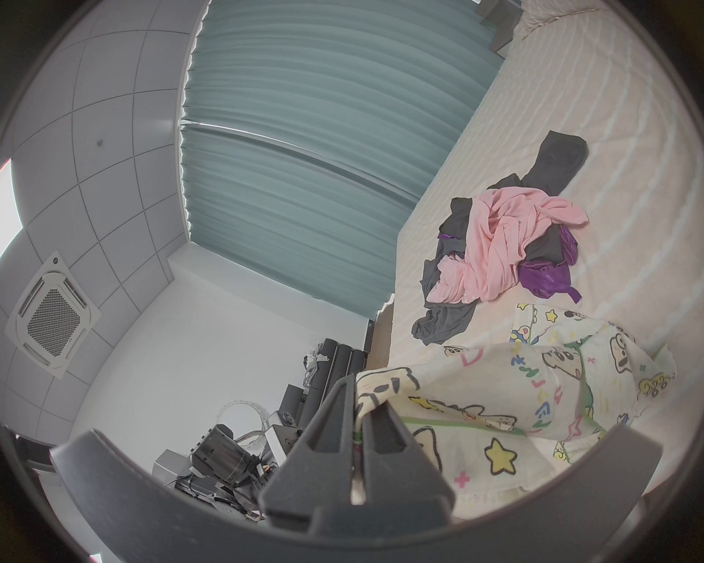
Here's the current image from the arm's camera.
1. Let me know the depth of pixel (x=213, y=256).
7.4 feet
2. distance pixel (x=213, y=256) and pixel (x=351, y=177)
7.0 feet
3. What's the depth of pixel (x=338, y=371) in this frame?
6.3 feet
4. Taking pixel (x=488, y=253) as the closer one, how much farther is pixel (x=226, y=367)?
4.9 feet
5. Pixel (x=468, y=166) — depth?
2.2 feet
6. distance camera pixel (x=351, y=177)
4.6 feet
